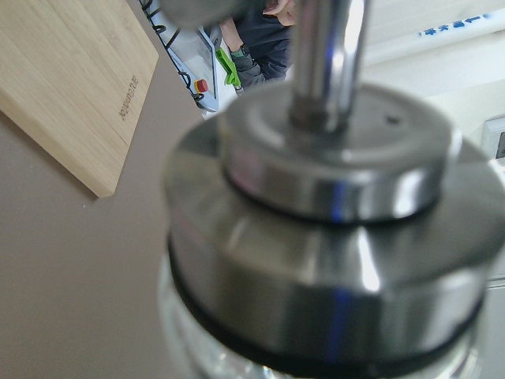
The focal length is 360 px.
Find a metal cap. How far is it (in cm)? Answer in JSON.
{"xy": [375, 170], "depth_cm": 12.7}
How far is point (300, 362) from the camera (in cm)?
11.6
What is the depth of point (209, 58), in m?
0.960
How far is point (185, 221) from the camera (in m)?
0.128
